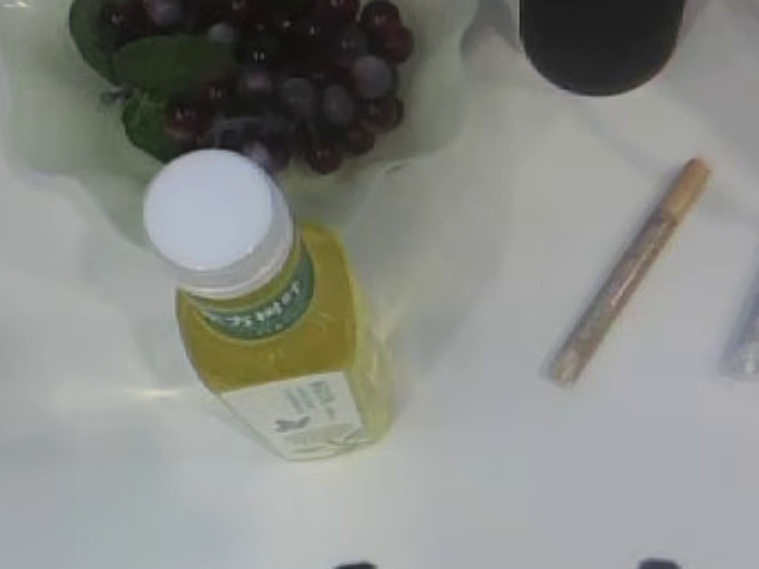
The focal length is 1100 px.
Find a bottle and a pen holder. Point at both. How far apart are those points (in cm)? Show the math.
Bottle: at (276, 339), depth: about 36.0 cm
Pen holder: at (601, 21), depth: about 48.8 cm
Offset across the image: about 18.6 cm
Depth offset = 48.8 - 36.0 = 12.8 cm
Straight-line distance = sqrt(offset across the image^2 + depth offset^2) = sqrt(18.6^2 + 12.8^2) = 22.6 cm
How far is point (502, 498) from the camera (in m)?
0.489
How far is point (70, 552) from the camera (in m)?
0.486
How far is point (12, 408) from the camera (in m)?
0.506
